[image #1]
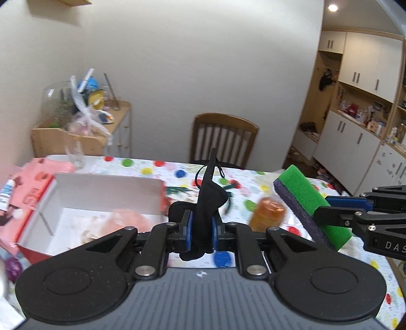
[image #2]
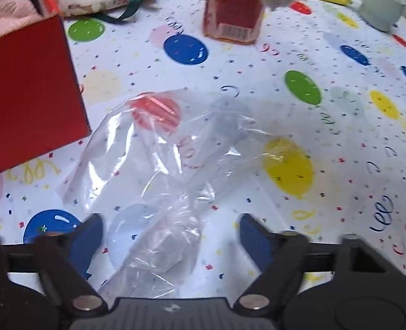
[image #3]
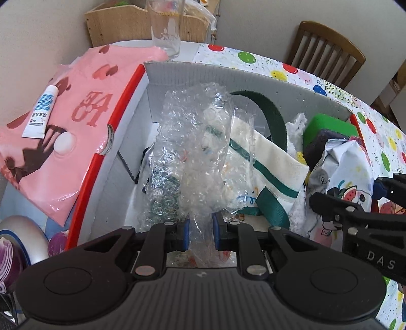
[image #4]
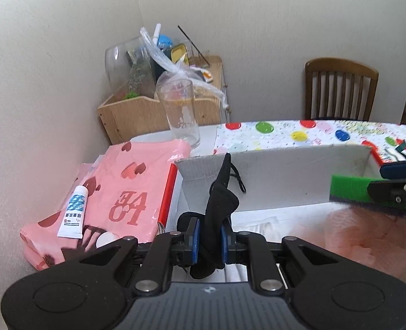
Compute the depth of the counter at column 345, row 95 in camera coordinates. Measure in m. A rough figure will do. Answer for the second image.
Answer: 0.3
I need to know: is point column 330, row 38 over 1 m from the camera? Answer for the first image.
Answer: Yes.
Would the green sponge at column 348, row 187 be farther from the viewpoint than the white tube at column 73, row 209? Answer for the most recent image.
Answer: No.
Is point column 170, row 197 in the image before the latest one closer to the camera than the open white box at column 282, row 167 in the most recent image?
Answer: Yes.
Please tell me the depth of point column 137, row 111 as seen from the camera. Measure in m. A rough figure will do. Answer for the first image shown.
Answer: 1.1
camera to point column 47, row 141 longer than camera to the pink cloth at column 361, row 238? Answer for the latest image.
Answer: Yes.
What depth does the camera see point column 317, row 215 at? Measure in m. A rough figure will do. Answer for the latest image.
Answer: 0.3
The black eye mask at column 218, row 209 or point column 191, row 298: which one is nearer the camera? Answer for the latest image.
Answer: point column 191, row 298
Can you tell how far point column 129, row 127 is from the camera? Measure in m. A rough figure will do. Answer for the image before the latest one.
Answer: 0.2
